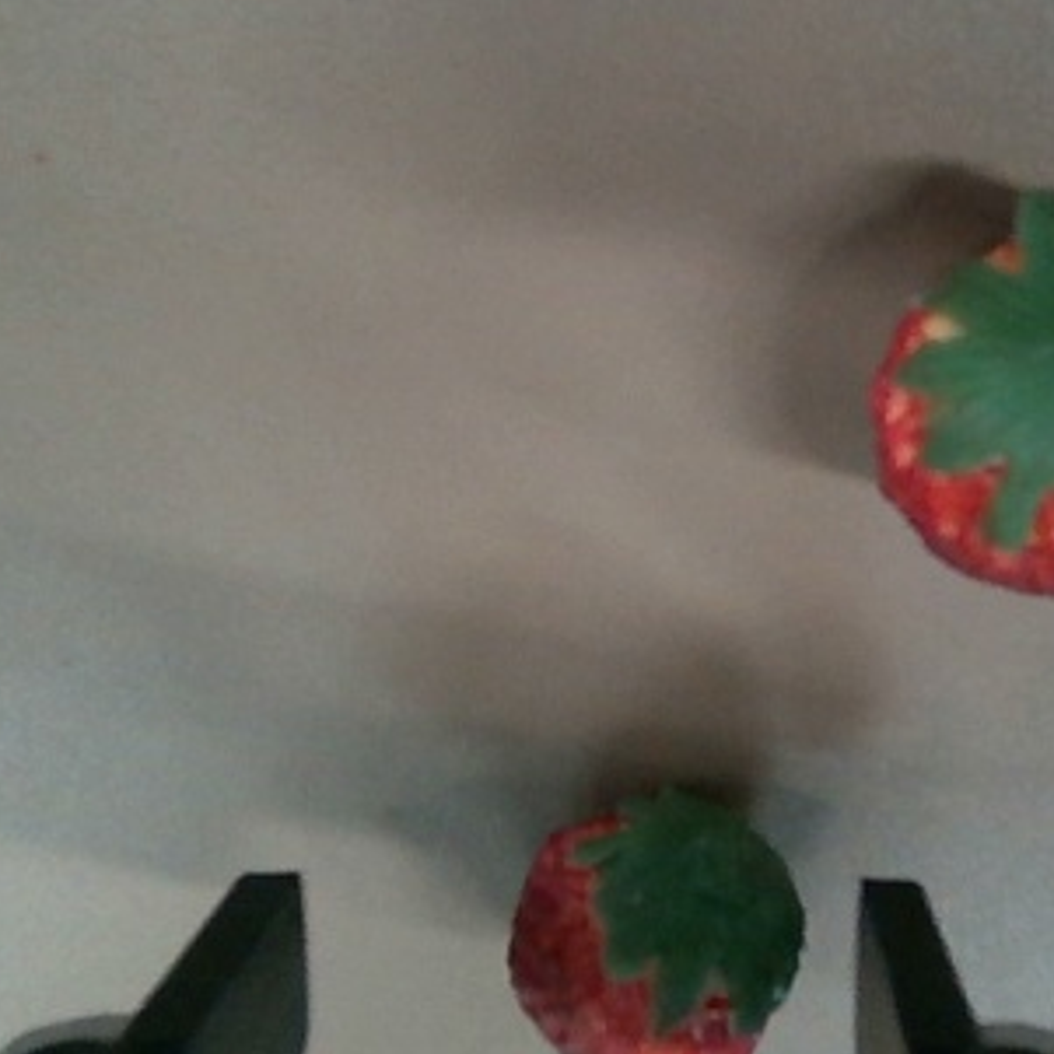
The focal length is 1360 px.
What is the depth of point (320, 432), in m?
0.14
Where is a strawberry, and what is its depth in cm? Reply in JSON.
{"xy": [660, 915], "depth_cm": 14.6}
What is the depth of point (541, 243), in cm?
12.6
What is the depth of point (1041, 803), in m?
0.16
